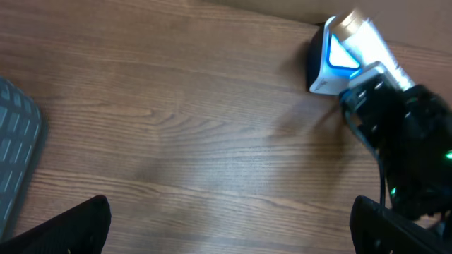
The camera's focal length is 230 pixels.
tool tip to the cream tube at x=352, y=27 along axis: 28cm
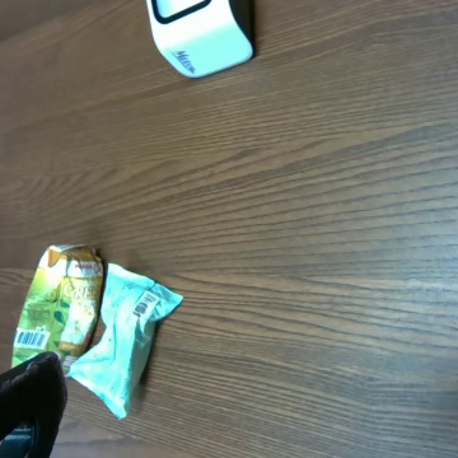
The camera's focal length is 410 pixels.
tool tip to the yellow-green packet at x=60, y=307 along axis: 27cm
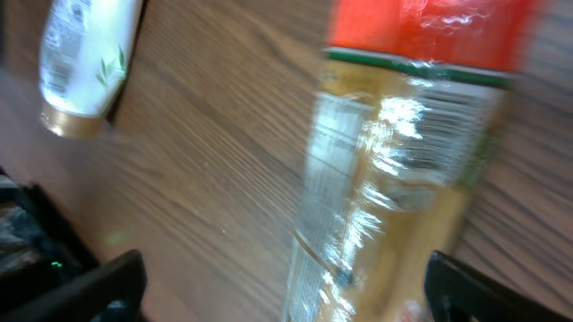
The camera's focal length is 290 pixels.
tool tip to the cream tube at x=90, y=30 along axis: 18cm
